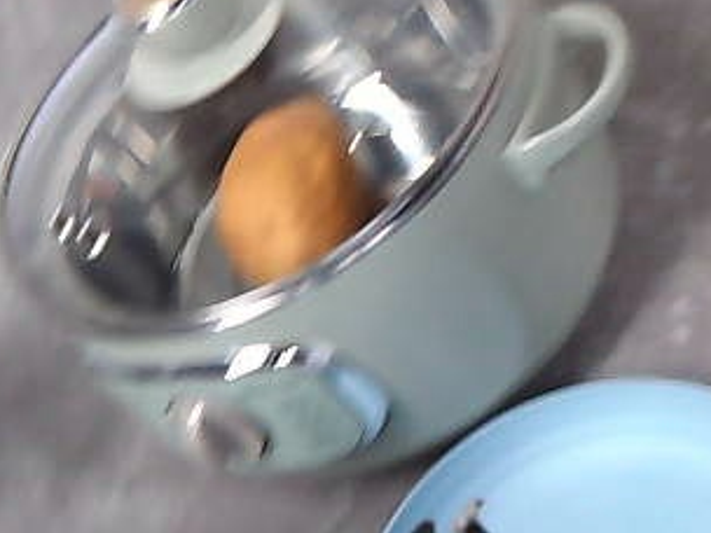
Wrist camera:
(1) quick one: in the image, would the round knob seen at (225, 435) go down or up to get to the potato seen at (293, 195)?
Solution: up
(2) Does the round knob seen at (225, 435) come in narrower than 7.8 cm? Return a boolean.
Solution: true
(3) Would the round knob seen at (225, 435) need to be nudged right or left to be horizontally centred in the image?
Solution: right
